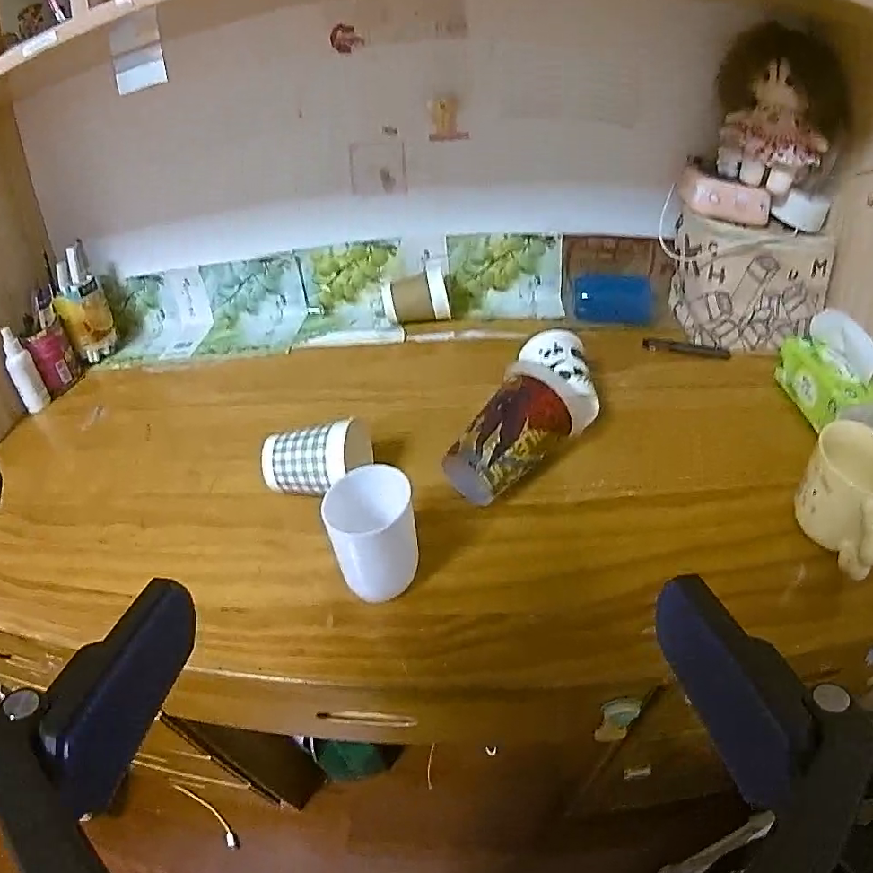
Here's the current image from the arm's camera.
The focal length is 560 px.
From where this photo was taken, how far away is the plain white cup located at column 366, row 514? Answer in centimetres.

38.3 cm.

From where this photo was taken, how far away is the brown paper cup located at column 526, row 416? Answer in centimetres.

45.3 cm.

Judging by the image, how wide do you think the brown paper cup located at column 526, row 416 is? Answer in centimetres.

6.6 cm.

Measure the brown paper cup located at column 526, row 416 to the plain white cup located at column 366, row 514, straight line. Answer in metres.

0.158 m.

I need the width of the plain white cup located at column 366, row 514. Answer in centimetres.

5.9 cm.

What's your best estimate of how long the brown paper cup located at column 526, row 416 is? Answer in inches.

4.8 in.

